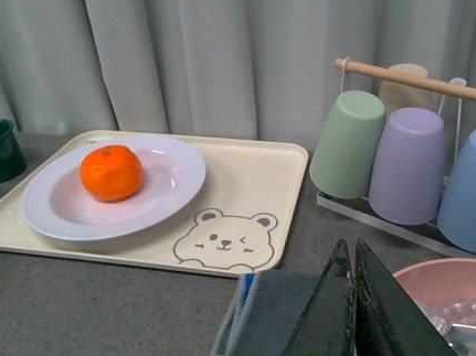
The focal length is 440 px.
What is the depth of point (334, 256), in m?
0.09
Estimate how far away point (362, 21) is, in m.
0.59
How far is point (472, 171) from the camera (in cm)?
40.0
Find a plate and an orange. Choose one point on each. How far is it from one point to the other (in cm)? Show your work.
Plate: at (57, 207), depth: about 54.3 cm
Orange: at (112, 170), depth: about 55.3 cm
Offset across the image: about 7.9 cm
Depth offset = 55.3 - 54.3 = 1.0 cm
Total distance = sqrt(offset across the image^2 + depth offset^2) = sqrt(7.9^2 + 1.0^2) = 8.0 cm
